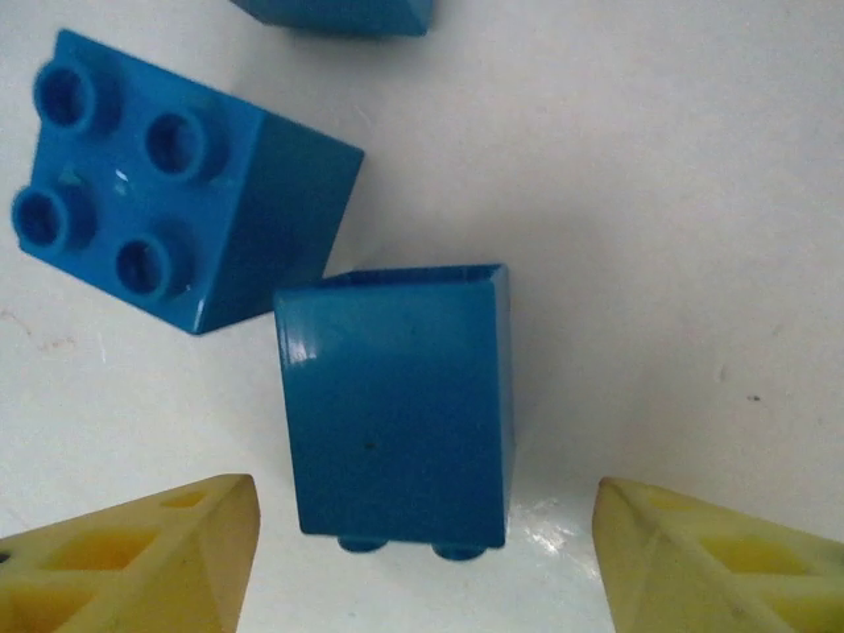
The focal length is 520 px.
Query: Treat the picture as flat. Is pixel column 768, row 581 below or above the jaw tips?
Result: Below.
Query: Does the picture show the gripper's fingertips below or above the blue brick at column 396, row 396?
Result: Below.
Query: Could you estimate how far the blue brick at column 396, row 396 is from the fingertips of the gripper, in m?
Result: 0.032 m.
